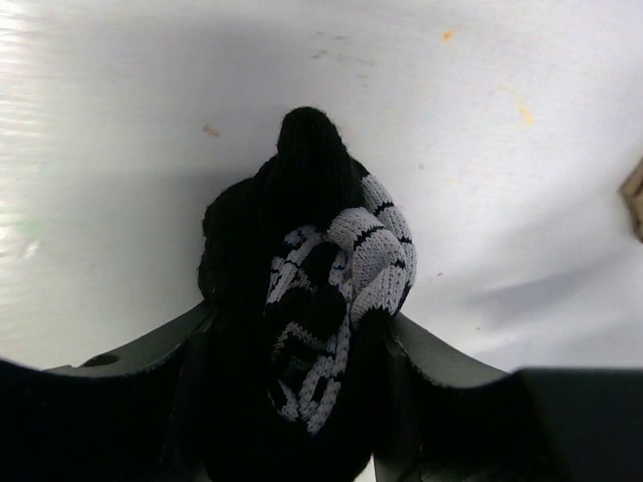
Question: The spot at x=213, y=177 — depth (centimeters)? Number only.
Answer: 14.2

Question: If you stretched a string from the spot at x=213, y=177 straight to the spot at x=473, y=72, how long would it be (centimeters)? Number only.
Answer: 12.7

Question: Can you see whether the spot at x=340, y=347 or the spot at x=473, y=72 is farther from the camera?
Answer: spot at x=473, y=72

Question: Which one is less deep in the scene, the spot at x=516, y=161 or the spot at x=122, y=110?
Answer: spot at x=122, y=110

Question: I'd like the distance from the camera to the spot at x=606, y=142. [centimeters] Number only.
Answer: 24.7

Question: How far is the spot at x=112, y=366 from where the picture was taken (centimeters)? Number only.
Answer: 6.9

